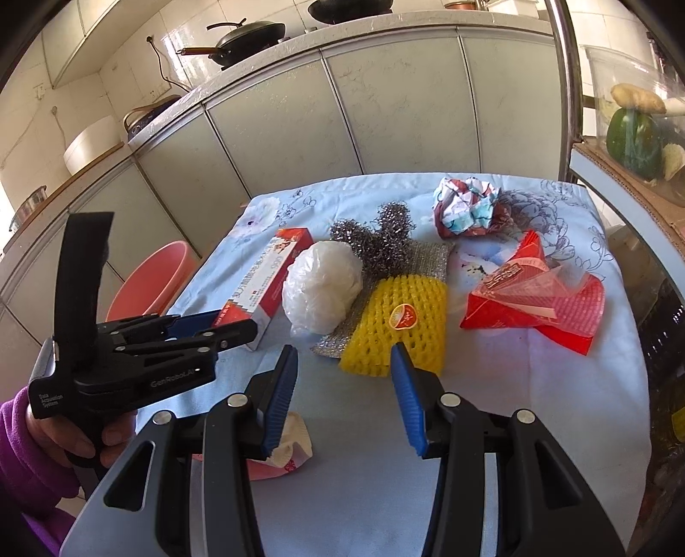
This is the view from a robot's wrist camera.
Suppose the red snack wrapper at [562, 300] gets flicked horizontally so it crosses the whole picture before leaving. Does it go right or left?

left

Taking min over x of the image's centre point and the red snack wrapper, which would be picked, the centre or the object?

the centre

